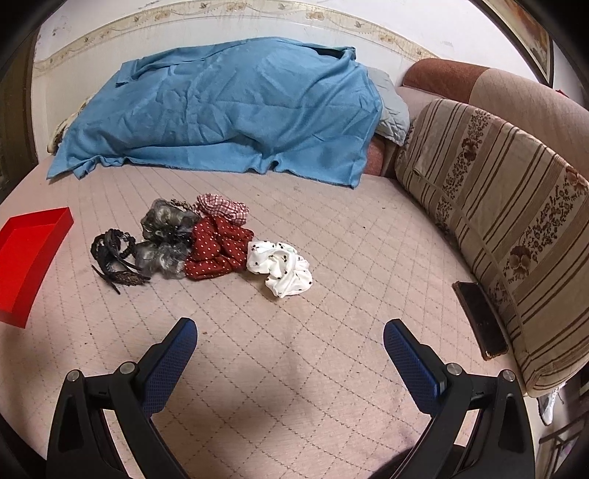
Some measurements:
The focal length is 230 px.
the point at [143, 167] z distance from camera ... 18.0 in
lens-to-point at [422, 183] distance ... 20.5 in
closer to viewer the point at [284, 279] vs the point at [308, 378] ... The point at [308, 378]
